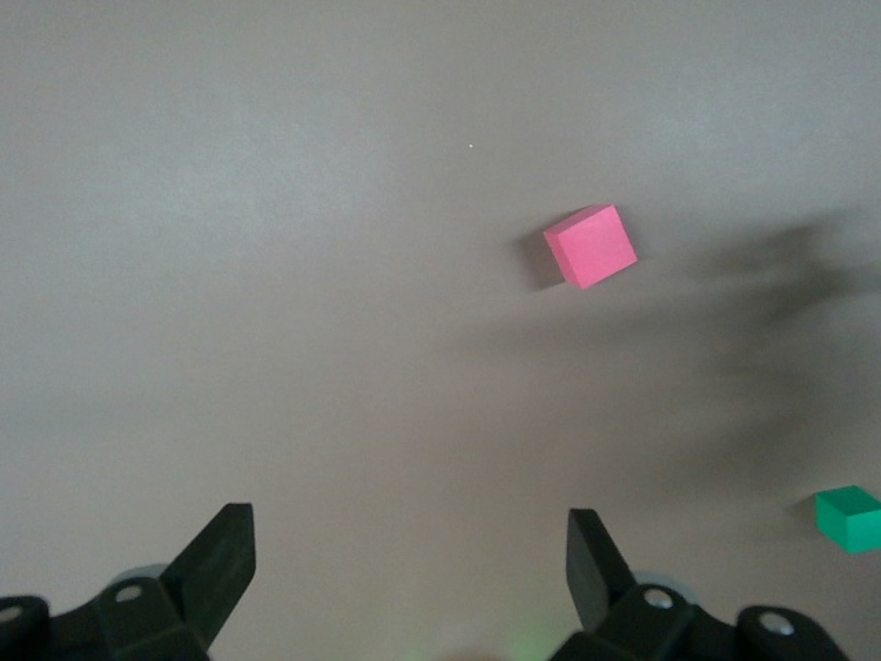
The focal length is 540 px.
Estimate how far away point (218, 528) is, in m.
0.132
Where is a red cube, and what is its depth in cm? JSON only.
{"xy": [589, 245], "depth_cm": 50.1}
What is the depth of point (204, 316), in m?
0.567
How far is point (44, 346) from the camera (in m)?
0.570
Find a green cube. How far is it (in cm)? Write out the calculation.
Location: (848, 517)
Opposite edges: (847, 486), (847, 552)
Size in pixels = 552 - 486 = 66 px
Real size ≈ 7.6 cm
Distance from the camera = focal length × real size / size in pixels = 540 × 7.6 / 66 = 62.2 cm
